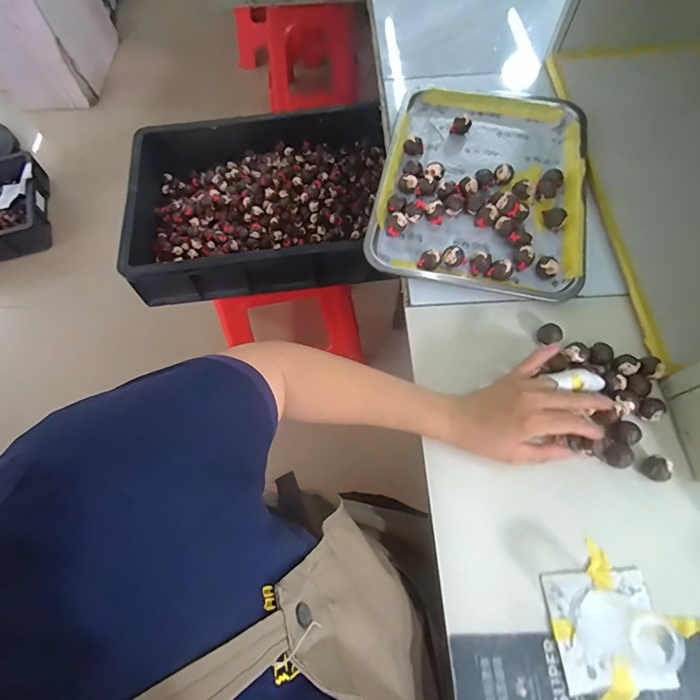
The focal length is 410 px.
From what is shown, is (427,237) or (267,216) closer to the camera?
(427,237)

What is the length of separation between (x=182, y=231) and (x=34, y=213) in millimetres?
1076

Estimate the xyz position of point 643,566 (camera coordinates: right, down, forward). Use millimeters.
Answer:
(273, 203, 392)

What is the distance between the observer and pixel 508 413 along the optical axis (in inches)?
15.09

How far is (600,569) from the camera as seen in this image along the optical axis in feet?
1.27

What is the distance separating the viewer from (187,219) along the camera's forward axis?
86.5 cm

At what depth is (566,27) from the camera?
0.67 m

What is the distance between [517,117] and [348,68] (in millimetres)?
1239

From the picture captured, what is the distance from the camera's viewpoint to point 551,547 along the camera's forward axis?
0.40 m

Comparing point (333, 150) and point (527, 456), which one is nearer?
point (527, 456)

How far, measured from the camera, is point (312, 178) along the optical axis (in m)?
0.94

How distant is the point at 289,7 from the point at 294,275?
3.788 ft

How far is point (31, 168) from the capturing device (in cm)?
152.9

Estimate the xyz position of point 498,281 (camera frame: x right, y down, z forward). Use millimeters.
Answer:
(181, -83, 525)

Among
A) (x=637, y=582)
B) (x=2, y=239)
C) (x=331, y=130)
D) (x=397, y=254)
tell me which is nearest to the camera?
(x=637, y=582)

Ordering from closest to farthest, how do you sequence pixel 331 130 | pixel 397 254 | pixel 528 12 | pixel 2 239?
pixel 397 254 → pixel 528 12 → pixel 331 130 → pixel 2 239

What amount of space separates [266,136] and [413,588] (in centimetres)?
95.8

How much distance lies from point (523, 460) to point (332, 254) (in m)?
0.54

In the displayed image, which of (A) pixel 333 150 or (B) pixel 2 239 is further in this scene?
(B) pixel 2 239

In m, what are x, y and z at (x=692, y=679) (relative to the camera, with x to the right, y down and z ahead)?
(0.287, 0.277, 0.349)

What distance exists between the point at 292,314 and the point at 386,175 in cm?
92.1

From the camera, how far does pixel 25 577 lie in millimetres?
137

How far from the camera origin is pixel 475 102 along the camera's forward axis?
67.4 centimetres
